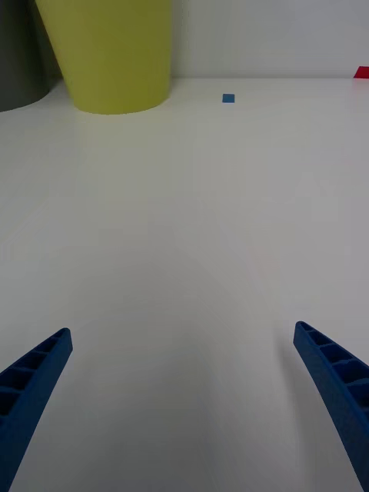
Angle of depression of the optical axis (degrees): 44
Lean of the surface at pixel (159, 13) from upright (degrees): 7
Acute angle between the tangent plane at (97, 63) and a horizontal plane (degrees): 85
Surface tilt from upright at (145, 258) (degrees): 90
